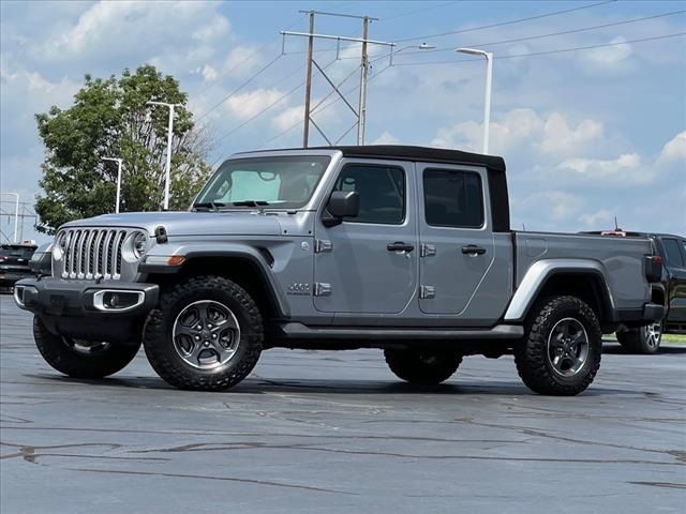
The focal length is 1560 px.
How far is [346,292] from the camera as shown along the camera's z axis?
1219 centimetres

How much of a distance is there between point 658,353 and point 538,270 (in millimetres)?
12311

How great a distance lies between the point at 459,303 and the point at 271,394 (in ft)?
6.23

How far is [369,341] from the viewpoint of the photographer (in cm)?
1228

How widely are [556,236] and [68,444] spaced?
6.44m

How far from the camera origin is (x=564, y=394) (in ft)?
43.6

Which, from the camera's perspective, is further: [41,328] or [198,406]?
[41,328]

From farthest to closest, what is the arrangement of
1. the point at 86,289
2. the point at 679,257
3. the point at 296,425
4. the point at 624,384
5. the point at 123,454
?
the point at 679,257 → the point at 624,384 → the point at 86,289 → the point at 296,425 → the point at 123,454

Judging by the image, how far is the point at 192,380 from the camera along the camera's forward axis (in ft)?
37.7

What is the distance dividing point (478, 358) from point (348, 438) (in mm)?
12401

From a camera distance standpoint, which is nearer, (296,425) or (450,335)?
(296,425)

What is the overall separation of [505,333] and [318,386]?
67.0 inches

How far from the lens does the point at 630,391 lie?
579 inches

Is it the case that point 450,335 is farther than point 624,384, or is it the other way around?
point 624,384

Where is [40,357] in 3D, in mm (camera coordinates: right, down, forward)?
(-3067, 1015, 15812)

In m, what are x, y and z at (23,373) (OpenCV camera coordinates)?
(-2.69, 0.98, 13.12)

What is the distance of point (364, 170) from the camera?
1261 cm

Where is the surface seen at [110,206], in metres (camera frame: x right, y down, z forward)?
(-11.67, -2.56, 78.50)

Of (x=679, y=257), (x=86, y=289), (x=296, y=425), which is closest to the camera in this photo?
(x=296, y=425)

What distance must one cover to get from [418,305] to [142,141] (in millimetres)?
67489

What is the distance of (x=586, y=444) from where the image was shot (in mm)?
9078

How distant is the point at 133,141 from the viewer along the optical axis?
76750 millimetres

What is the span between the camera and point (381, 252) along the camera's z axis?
1237 cm
